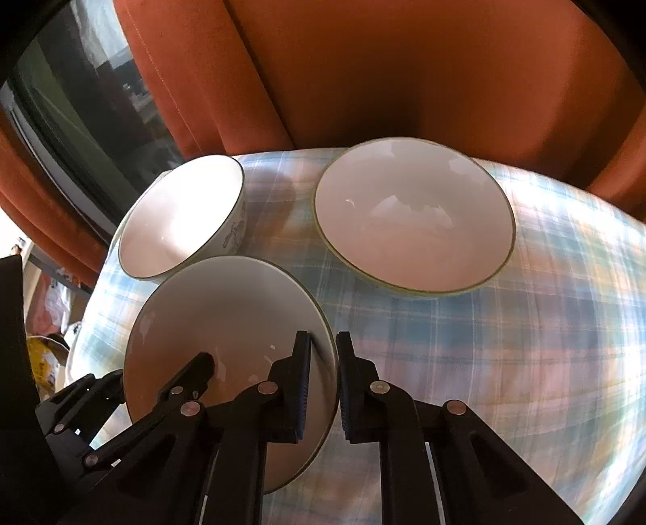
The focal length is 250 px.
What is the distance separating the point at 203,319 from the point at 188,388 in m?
0.046

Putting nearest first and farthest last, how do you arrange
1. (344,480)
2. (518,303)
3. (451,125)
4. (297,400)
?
(297,400) < (344,480) < (518,303) < (451,125)

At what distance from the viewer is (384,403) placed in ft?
0.224

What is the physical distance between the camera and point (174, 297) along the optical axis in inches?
5.20

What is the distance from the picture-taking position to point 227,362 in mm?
148

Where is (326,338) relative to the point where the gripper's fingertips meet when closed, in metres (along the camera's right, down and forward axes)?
(0.001, -0.011, -0.029)

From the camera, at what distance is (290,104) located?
22.0 cm

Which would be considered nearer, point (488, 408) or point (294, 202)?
point (488, 408)

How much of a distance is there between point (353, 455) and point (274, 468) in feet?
0.224

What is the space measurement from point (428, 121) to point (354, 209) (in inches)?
6.39

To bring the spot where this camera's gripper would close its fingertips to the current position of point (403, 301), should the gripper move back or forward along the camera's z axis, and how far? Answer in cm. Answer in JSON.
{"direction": "forward", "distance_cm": 4.7}

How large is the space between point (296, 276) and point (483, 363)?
16.0cm

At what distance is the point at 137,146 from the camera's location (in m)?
0.766

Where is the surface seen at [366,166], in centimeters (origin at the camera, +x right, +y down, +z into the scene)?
(3.2, -7.7, 16.1)

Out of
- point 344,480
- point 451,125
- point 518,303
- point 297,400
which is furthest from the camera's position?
point 451,125

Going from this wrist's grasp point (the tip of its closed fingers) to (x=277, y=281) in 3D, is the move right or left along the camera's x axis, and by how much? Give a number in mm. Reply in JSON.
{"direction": "left", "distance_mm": 23}

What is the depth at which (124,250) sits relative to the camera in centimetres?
16.1

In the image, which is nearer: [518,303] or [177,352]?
[177,352]

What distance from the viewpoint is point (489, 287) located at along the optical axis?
167 millimetres

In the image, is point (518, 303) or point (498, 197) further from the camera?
point (518, 303)

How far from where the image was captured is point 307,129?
0.253 metres

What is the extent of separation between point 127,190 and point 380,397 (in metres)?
1.273

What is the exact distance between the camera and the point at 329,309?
182 mm

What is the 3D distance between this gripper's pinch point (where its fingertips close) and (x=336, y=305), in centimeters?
5.6

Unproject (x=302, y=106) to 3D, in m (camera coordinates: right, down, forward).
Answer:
(-0.021, -0.184, 0.223)

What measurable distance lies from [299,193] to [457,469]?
24.5 cm

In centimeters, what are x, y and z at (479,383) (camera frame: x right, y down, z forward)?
(11.2, 7.5, 13.8)
